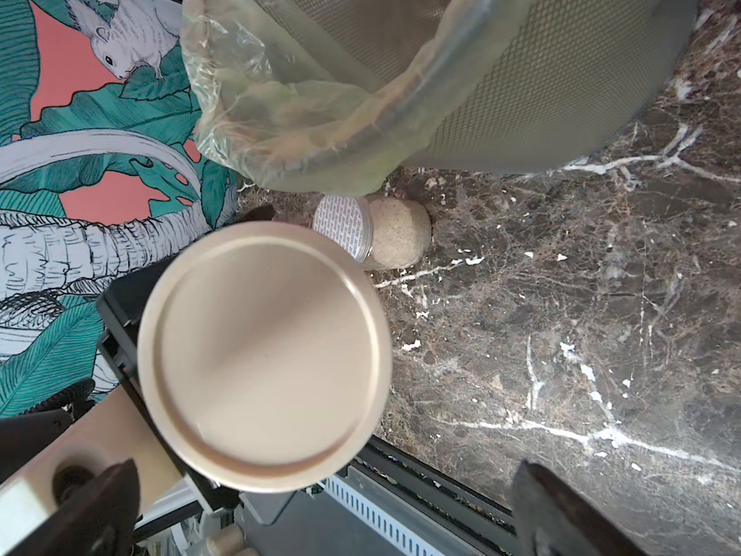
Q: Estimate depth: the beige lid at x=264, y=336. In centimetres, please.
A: About 12.2 cm.
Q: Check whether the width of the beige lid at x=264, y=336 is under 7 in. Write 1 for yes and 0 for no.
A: 1
